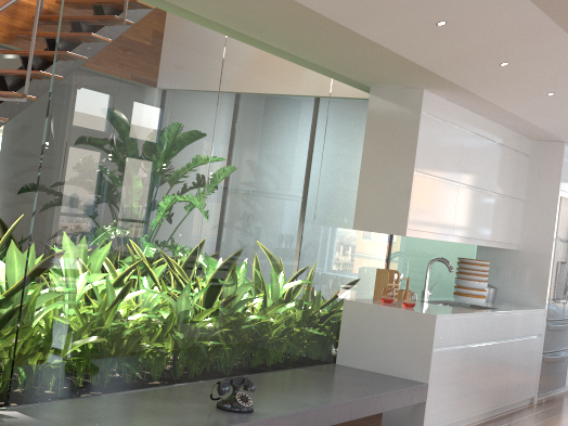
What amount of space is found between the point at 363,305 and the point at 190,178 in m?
1.99

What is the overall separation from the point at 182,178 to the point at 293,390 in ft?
4.42

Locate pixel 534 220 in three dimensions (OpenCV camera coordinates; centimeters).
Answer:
(220, 6, 842)

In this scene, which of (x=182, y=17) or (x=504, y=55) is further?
(x=504, y=55)

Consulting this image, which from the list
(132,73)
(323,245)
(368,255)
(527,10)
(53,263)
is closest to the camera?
(53,263)

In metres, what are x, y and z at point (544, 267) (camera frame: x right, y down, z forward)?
(2.26, 0.47, 8.35)

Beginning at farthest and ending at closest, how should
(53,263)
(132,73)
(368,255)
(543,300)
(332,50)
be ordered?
(543,300), (368,255), (332,50), (132,73), (53,263)

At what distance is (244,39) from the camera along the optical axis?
5.21m

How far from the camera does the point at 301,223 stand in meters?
5.96

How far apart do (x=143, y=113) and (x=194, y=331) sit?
4.08 ft

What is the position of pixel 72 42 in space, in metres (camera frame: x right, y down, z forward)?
(-0.91, -0.73, 4.10)

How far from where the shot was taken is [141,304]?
4.70 metres

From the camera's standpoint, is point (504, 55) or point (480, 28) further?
point (504, 55)

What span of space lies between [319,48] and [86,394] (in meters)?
2.26

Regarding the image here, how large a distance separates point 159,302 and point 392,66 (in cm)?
199

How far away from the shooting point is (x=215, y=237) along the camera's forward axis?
204 inches

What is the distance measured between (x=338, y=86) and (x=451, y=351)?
1.93 m

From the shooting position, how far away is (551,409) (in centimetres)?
812

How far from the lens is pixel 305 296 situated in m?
6.08

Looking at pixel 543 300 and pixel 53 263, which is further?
pixel 543 300

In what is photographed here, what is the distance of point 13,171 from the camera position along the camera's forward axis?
23.3 feet

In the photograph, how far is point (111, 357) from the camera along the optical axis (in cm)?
455

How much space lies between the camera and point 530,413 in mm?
7765
